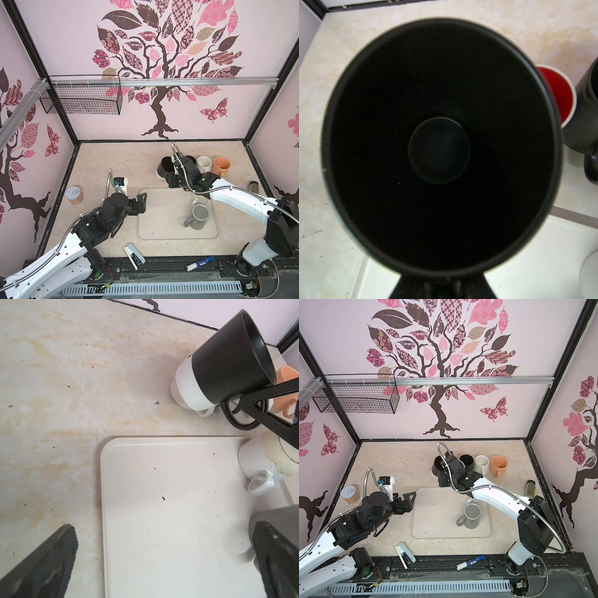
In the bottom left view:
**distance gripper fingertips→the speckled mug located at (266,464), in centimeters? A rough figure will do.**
32 centimetres away.

